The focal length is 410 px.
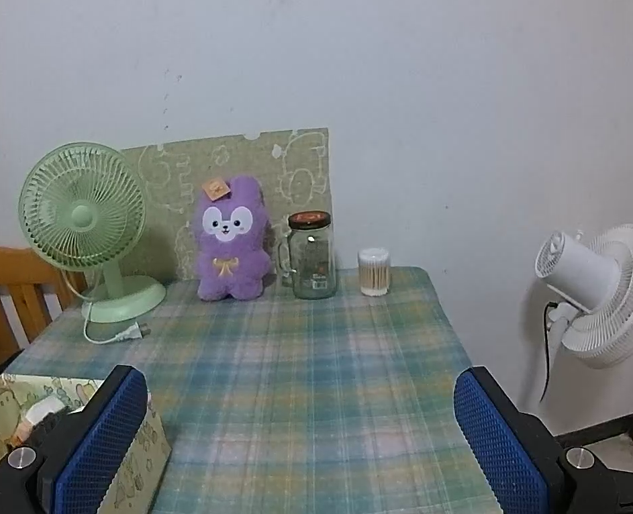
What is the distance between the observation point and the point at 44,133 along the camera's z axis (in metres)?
0.712

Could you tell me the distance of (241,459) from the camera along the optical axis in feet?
1.274

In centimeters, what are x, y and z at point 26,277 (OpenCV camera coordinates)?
(-68.2, 4.8, 80.2)

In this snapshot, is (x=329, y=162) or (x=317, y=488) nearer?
(x=317, y=488)

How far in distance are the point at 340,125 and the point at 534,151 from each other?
405 mm

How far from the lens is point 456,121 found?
0.729 m

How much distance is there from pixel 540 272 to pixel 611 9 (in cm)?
63.4

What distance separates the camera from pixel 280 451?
0.399 metres

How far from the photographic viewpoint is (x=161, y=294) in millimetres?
756

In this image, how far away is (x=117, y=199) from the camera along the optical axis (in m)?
0.595

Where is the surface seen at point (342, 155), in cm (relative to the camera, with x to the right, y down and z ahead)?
(4.9, -18.9, 75.4)

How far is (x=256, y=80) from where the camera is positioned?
70.1 centimetres

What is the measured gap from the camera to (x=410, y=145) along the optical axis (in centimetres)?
74.6

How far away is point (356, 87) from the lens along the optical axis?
708mm

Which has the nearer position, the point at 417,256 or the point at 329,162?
the point at 329,162

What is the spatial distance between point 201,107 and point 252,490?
64.3cm

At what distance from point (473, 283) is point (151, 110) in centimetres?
74.9

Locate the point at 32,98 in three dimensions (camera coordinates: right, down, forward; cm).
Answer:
(-60.3, -34.1, 68.3)

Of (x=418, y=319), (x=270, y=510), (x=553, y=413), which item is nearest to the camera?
(x=270, y=510)

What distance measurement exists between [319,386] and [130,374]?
42.0 cm

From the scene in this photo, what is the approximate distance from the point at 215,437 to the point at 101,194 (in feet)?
1.331

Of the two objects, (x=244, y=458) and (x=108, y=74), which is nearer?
(x=244, y=458)

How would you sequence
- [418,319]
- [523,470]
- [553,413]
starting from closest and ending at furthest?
[523,470], [418,319], [553,413]
